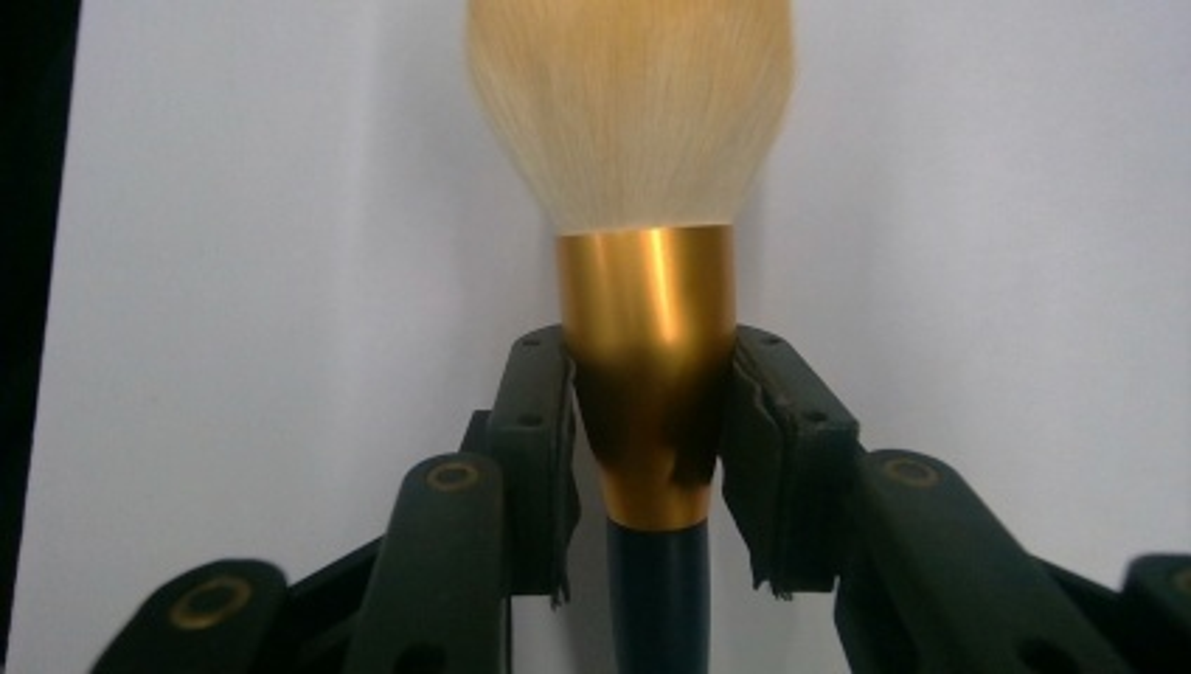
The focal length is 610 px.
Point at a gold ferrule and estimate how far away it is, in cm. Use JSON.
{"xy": [647, 276], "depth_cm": 8.5}
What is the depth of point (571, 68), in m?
0.08
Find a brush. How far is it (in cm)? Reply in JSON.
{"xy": [633, 88], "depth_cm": 8.4}
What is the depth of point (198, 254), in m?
0.12
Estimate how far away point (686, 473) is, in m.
0.09
